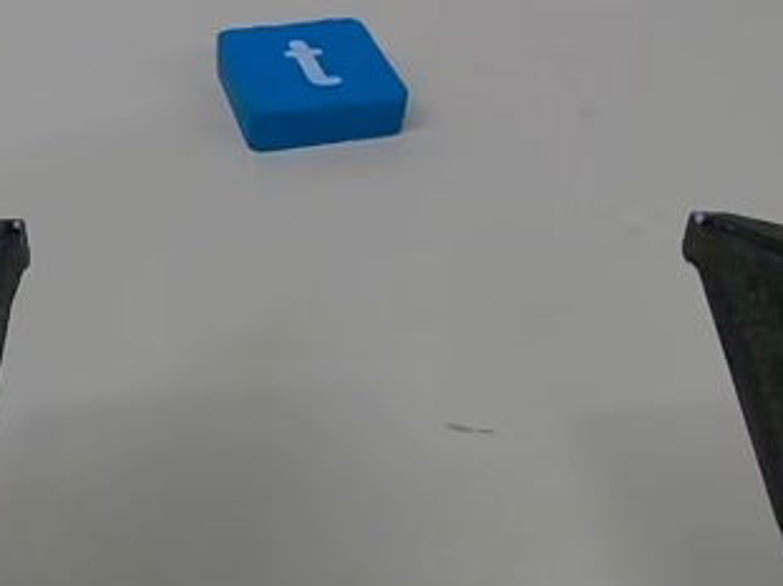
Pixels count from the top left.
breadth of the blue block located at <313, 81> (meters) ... 0.03
